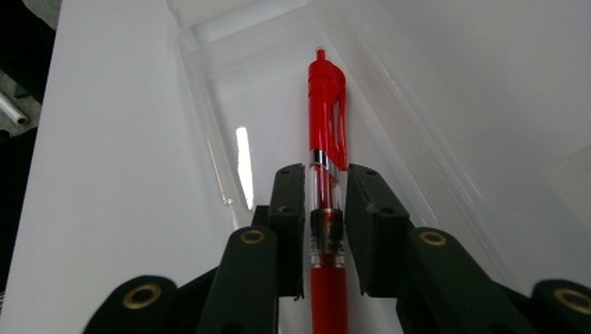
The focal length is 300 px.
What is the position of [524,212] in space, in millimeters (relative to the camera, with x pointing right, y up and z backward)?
(82, -16, -106)

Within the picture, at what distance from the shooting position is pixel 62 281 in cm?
12.1

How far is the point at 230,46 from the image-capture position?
15.7 centimetres

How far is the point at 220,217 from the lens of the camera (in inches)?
4.79

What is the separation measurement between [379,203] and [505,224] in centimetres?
6.4

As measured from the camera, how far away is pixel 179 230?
122 mm

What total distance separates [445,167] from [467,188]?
1.1 centimetres

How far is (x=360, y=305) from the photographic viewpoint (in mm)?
102

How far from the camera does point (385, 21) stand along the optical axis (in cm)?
14.9

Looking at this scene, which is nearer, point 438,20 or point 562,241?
point 562,241

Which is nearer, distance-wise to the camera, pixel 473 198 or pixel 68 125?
pixel 473 198

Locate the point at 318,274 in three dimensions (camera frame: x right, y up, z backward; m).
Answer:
(0.007, -0.030, -0.086)

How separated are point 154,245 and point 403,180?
0.336ft

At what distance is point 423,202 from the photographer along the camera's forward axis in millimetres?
112

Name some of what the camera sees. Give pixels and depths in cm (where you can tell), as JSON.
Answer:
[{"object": "red pen", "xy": [325, 139], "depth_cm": 10.1}, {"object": "clear plastic case", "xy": [230, 89]}]

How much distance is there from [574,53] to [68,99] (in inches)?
9.47

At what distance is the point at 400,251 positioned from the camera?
0.069 metres

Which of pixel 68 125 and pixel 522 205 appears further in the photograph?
pixel 68 125
